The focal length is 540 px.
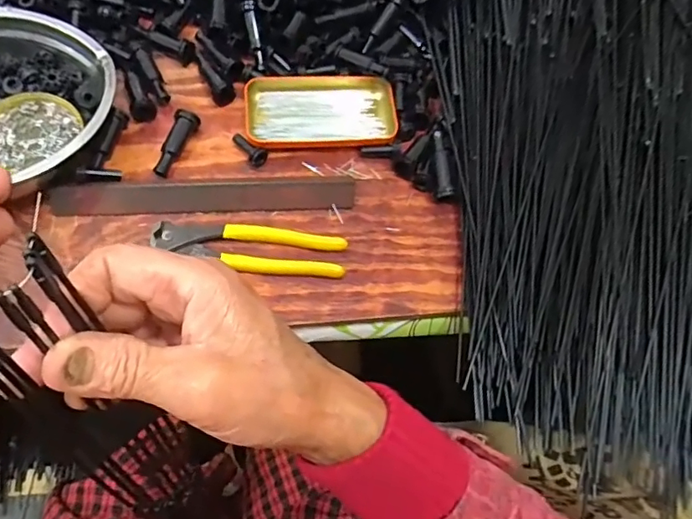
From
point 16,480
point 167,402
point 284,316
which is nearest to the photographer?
point 167,402

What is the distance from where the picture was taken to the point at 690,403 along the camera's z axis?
0.465m

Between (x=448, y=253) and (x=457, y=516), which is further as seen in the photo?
(x=448, y=253)

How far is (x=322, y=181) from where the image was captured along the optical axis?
19.58 inches

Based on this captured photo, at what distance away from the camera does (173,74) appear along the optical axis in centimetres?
54.7

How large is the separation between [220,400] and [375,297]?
0.284 m

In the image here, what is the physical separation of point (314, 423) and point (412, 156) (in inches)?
13.78

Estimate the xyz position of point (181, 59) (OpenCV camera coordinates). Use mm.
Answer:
(-170, -207, 554)

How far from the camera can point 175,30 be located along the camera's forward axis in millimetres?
564

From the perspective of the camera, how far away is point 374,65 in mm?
538

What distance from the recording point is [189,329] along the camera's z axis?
0.216 metres

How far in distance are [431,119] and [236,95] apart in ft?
0.645

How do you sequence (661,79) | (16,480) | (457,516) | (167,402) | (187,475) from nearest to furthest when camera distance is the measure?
(167,402) < (457,516) < (661,79) < (187,475) < (16,480)

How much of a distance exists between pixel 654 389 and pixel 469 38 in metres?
0.366

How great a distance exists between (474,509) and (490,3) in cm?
48.9

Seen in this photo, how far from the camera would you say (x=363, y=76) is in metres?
0.557

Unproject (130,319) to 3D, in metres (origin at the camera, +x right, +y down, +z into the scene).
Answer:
(-0.094, 0.026, 0.231)

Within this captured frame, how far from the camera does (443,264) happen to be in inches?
19.59

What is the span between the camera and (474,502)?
0.260 m

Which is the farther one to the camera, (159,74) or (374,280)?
(159,74)

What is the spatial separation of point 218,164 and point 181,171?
36 mm

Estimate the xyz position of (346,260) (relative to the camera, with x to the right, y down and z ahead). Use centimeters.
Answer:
(0.0, 0.1, 48.3)

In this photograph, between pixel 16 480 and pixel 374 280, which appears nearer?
pixel 374 280
